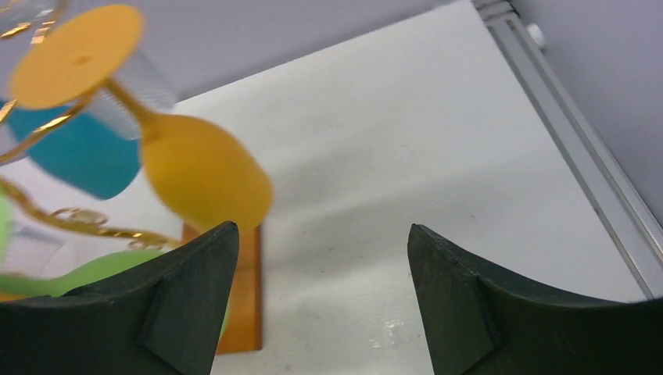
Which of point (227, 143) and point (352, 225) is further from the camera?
point (352, 225)

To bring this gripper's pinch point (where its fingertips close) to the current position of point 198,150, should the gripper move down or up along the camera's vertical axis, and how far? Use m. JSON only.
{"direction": "up", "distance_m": 0.043}

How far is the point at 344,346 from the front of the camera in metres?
0.396

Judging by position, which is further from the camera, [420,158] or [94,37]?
[420,158]

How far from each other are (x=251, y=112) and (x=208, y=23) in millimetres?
154

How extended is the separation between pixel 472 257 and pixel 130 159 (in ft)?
1.187

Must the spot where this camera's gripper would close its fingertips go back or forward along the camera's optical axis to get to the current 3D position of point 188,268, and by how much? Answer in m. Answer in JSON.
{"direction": "back", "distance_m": 0.054}

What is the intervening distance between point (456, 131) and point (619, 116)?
189 mm

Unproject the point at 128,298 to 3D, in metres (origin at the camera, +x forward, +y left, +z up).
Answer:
(0.068, 0.040, -0.022)

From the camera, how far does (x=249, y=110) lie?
594mm

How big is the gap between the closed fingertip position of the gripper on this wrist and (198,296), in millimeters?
61

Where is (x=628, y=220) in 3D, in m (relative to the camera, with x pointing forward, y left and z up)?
(0.383, -0.342, -0.039)

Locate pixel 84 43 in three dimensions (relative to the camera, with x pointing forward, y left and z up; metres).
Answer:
(0.176, 0.129, 0.076)

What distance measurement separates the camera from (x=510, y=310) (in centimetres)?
6.6

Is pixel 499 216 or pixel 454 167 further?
pixel 454 167

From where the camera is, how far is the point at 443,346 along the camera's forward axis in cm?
10.5

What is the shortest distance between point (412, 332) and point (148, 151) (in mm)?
326

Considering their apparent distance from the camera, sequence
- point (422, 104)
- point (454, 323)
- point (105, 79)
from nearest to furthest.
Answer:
point (454, 323), point (105, 79), point (422, 104)

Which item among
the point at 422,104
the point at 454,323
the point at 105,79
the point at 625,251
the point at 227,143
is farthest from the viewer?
the point at 422,104

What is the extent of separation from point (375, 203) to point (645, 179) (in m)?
0.322

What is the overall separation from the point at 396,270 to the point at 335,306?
87 mm

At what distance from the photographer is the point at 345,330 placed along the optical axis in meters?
0.402

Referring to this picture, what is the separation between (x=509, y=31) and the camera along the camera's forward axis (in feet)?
1.740

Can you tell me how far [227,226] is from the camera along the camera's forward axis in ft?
0.453

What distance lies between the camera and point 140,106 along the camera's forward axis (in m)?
0.204

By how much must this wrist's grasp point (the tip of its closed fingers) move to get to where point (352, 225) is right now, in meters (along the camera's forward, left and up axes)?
(0.306, -0.034, -0.033)

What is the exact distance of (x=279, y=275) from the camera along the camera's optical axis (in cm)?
45.4
